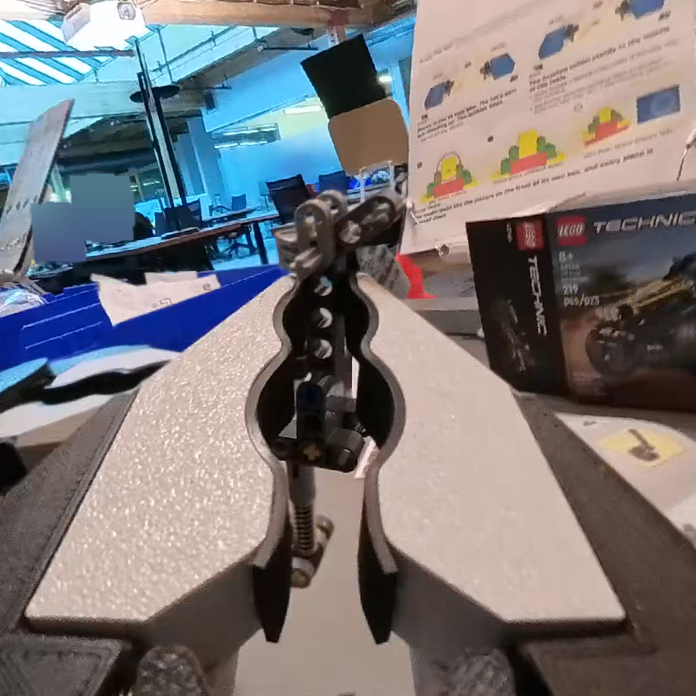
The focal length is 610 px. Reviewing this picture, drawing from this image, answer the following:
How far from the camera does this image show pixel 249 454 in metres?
0.083

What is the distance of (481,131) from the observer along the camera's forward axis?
1.988 ft

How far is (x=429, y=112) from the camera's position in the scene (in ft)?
2.156

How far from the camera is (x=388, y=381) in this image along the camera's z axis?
9.8 centimetres

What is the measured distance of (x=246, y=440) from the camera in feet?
0.281

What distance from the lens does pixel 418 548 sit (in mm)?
72

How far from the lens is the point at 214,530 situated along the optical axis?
0.239 ft
